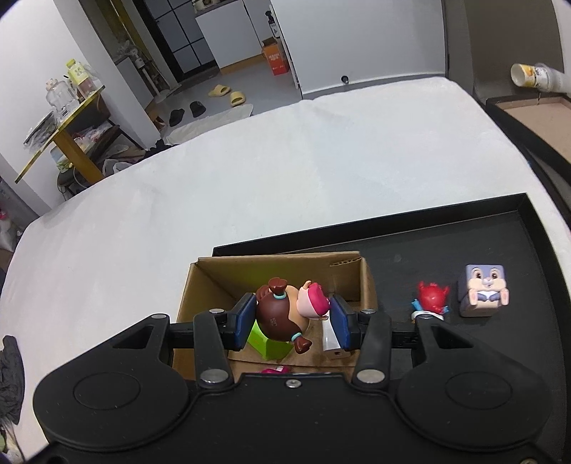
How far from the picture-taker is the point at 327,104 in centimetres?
49.9

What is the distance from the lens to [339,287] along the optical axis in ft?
0.756

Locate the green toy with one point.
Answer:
[268, 343]

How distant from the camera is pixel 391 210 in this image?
0.318 m

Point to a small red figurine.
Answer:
(431, 298)

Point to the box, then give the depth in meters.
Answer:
(211, 282), 0.246 meters

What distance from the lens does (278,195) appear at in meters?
0.393

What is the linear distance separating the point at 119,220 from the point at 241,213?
33.5 cm

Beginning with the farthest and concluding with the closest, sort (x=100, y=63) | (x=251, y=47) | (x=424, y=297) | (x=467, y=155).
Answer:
(x=251, y=47), (x=100, y=63), (x=467, y=155), (x=424, y=297)

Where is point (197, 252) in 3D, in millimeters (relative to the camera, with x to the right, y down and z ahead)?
(-140, 20, 375)

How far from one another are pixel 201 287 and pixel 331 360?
0.139 m

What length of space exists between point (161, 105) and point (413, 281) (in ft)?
9.353

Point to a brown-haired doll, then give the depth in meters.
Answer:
(288, 311), 0.125 meters

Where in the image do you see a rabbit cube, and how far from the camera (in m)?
[483,289], 0.193 m

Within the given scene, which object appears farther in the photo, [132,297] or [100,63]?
[100,63]

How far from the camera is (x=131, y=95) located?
1.364 meters

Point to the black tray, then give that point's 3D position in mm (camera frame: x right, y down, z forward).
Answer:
(499,257), at (233, 22, 234)

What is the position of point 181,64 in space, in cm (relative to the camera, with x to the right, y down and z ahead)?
(-130.5, -202.4, 242.7)

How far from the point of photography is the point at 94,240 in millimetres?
505

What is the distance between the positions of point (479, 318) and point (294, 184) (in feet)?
1.010

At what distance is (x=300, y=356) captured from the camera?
0.241 meters

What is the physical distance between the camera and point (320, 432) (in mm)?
41

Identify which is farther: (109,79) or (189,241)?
(109,79)
